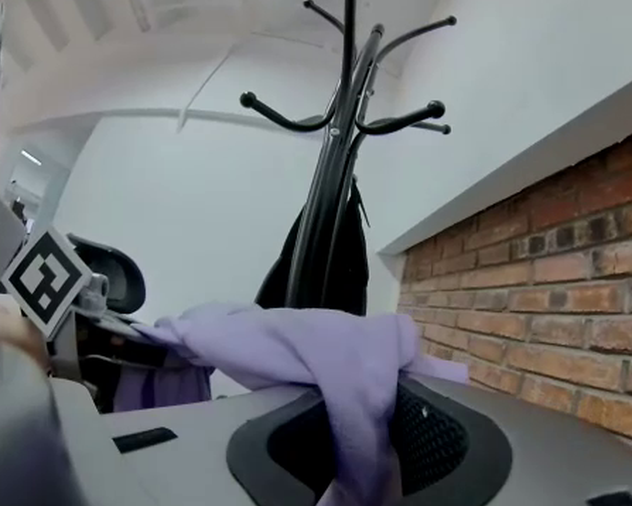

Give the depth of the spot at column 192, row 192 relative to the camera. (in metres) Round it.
1.2
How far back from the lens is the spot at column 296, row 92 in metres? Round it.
1.3
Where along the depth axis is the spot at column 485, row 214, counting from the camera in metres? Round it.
0.5
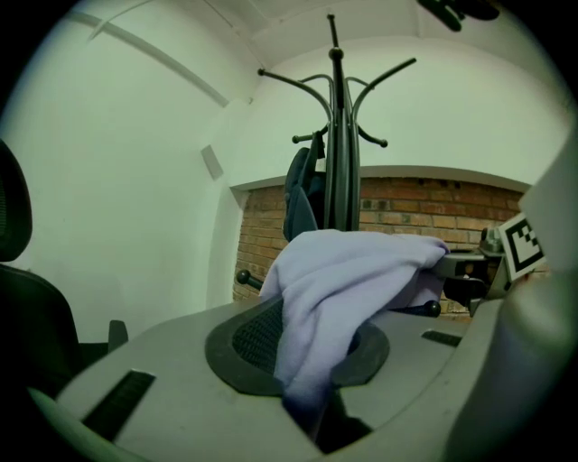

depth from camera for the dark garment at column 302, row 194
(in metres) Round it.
0.2
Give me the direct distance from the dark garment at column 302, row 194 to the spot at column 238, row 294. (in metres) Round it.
0.9
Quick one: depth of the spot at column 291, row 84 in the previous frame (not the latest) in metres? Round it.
1.4
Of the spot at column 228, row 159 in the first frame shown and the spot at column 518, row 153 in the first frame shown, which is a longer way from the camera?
spot at column 228, row 159 in the first frame shown
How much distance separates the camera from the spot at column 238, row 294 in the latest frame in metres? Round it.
0.8
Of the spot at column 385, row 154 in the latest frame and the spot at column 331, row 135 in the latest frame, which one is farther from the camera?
spot at column 385, row 154 in the latest frame
